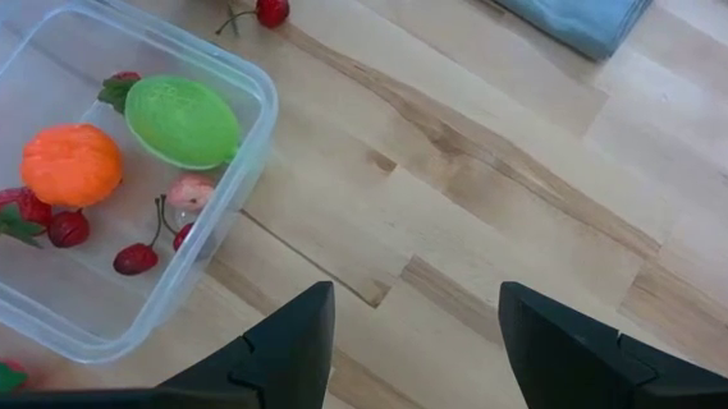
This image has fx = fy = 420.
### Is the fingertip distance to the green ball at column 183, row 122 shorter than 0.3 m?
Yes.

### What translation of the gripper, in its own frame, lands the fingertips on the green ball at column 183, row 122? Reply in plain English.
In the end effector's frame, the offset from the fingertips to the green ball at column 183, row 122 is 0.127 m to the left, 0.030 m up and 0.145 m forward.

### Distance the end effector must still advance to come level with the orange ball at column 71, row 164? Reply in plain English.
The orange ball at column 71, row 164 lies ahead of the gripper tips, along the gripper axis, by 0.139 m.

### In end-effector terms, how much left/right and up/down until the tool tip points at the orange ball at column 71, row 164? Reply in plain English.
Lining up the fingers on the orange ball at column 71, row 164 means moving them 0.193 m to the left and 0.007 m up.

